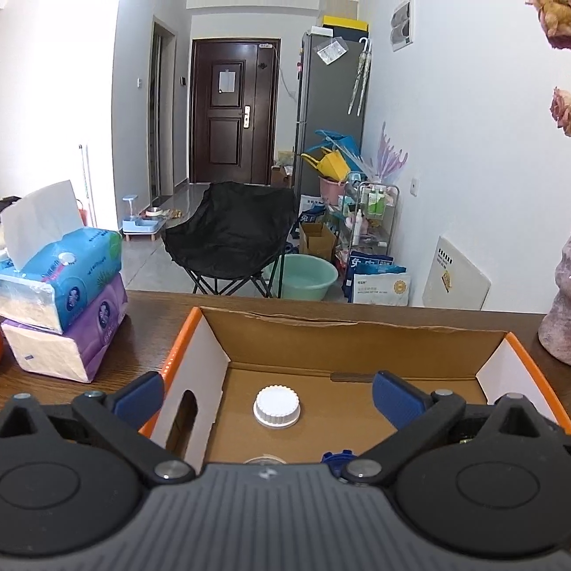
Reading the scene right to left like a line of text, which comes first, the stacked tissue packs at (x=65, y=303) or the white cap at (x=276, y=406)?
the white cap
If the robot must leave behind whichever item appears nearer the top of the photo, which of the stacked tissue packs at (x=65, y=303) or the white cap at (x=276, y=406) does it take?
the white cap
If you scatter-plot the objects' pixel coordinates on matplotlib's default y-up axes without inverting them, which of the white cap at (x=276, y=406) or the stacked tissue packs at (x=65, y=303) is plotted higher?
the white cap
